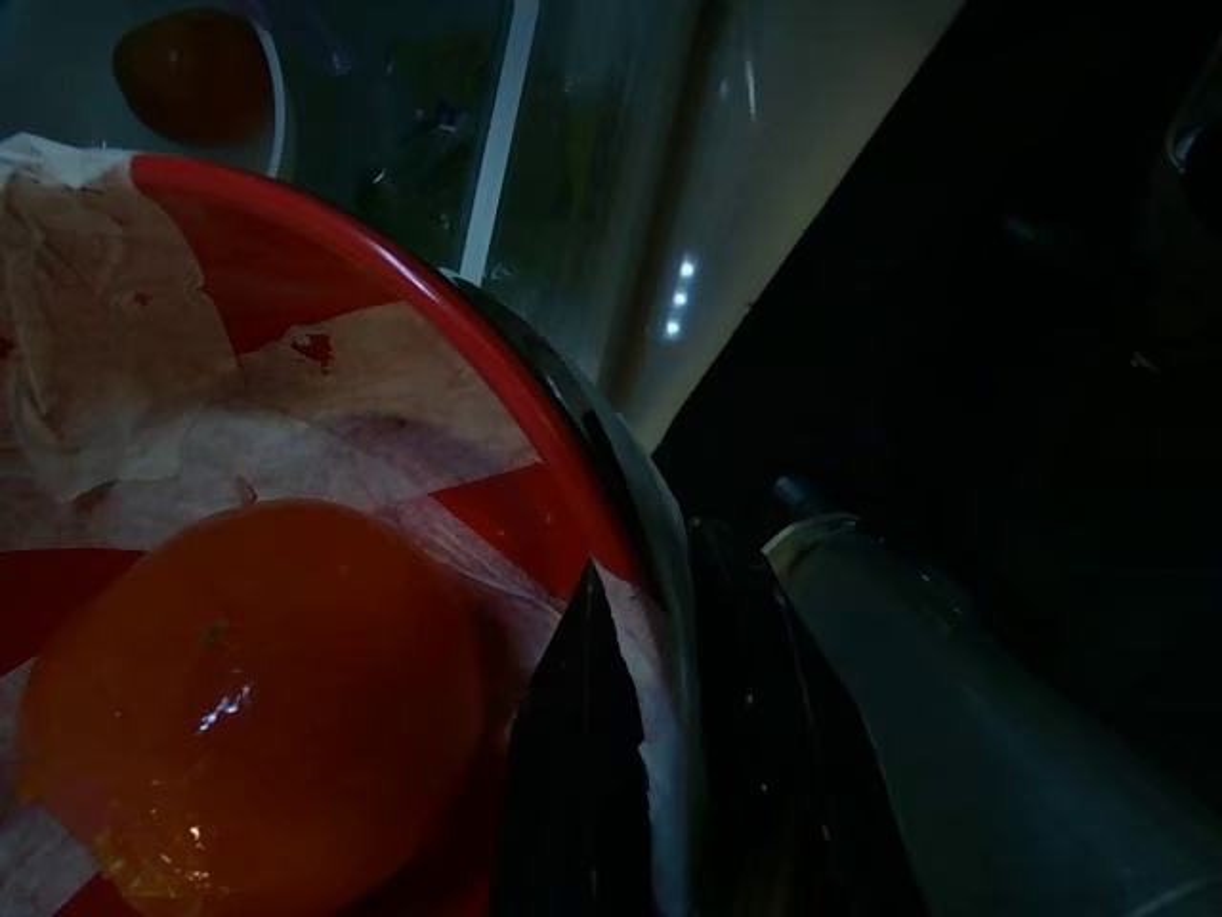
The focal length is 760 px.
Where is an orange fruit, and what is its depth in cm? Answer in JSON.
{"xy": [249, 725], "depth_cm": 9.1}
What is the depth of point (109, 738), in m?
0.093
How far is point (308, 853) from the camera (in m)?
0.092
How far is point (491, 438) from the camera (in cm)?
11.3
